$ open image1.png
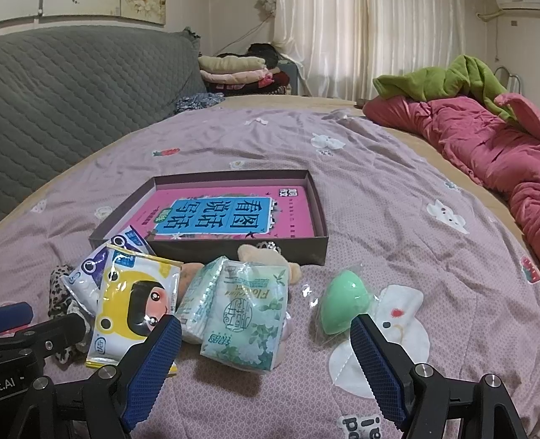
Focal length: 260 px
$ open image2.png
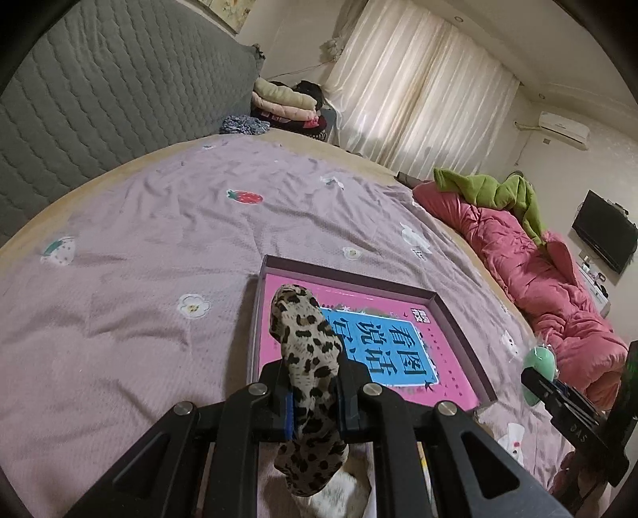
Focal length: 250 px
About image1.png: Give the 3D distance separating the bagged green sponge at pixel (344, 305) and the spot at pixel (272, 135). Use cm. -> ~61.0 cm.
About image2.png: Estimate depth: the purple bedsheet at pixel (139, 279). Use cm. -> ~22.5 cm.
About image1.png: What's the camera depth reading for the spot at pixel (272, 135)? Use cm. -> ~72.0 cm.
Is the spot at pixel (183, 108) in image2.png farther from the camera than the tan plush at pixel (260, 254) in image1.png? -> Yes.
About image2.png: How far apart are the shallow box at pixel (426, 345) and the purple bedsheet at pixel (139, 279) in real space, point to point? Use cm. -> ~38.1 cm.
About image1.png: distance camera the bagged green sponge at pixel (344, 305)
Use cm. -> ~19.7 cm.
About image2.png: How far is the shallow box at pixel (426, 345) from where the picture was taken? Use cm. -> ~32.0 cm.
